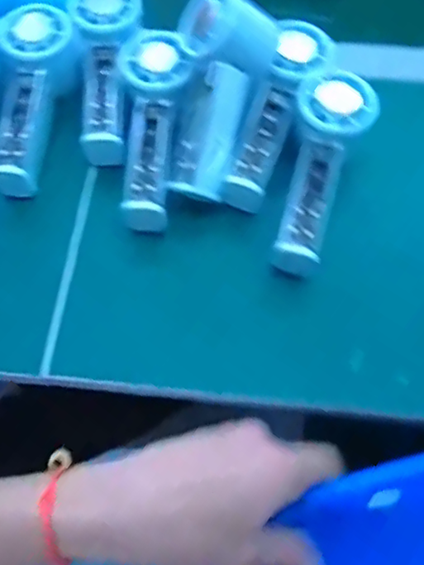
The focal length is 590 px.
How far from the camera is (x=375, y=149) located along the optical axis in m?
0.480

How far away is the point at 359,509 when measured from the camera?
0.297 metres

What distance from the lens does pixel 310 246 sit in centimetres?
41.2

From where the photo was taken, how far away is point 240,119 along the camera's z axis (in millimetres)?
450

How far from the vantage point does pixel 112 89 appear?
1.496 feet

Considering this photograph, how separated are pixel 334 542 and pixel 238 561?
2.22 inches

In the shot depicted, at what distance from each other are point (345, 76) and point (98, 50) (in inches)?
7.85

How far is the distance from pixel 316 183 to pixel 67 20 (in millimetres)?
242

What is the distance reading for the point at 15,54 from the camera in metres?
0.452

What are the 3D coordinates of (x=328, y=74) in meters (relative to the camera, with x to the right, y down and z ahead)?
(0.091, -0.162, 0.449)

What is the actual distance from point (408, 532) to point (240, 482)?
9.5 centimetres

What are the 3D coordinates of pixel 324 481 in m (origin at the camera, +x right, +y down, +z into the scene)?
(0.054, 0.095, 0.289)

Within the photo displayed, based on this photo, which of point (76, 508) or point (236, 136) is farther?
point (236, 136)

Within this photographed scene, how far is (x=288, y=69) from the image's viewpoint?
450 mm

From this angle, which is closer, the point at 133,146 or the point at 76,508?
the point at 76,508

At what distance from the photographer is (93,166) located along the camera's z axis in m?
0.473

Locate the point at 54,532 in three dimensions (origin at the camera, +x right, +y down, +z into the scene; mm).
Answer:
(-66, 104, 251)

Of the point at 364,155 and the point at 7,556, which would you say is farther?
the point at 364,155

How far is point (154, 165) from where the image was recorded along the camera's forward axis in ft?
1.423

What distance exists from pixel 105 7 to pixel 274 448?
378mm

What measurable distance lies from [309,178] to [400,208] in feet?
0.311
